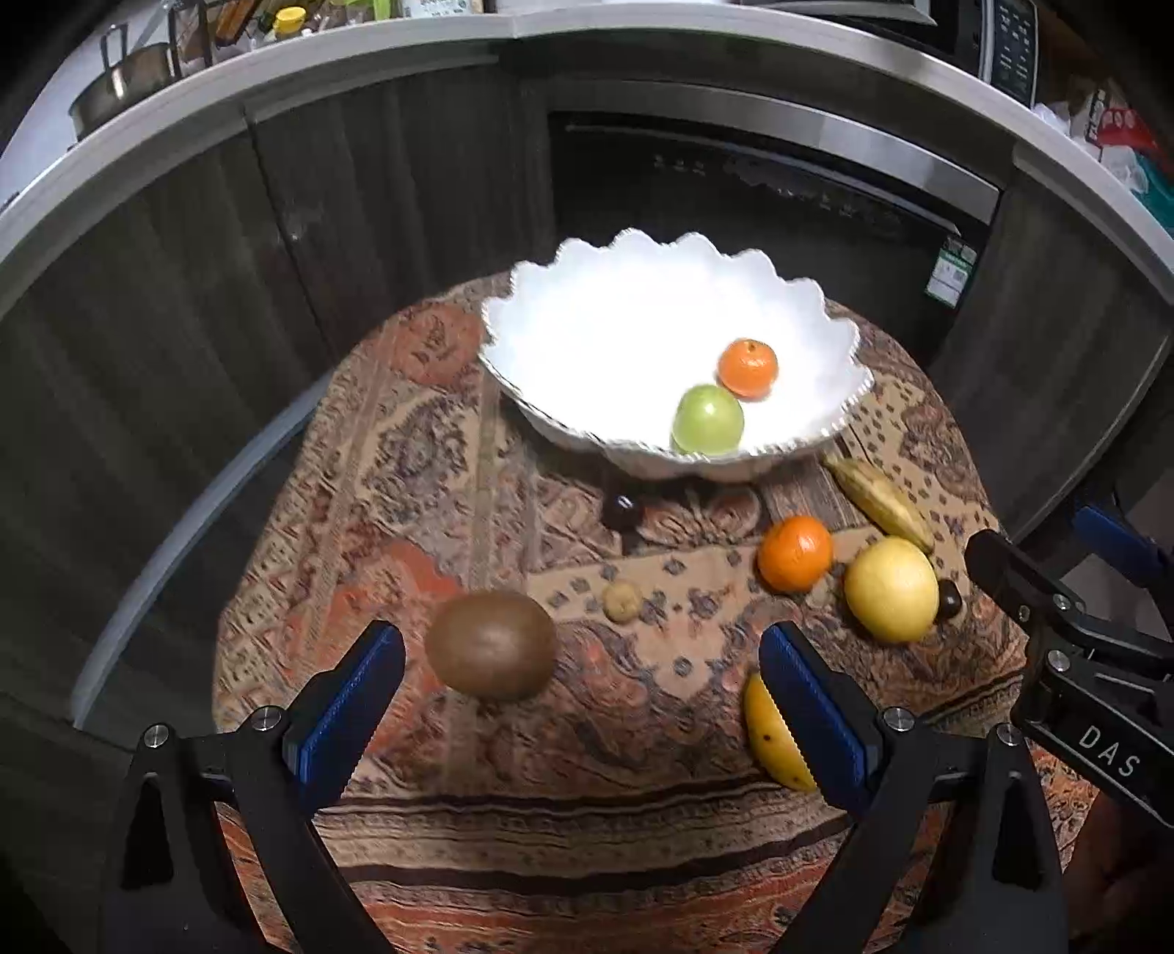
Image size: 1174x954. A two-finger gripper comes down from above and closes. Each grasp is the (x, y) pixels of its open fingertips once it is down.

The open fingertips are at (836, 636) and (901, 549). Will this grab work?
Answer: Yes

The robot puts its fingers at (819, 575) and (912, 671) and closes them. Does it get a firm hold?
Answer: No

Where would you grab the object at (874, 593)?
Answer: [[837, 555], [930, 638]]

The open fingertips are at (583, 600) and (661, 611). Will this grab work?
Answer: Yes

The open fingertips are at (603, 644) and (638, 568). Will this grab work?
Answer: Yes

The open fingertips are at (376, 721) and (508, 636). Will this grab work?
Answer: No

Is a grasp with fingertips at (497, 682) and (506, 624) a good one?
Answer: No

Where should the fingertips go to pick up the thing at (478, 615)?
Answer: [[429, 695], [563, 605]]

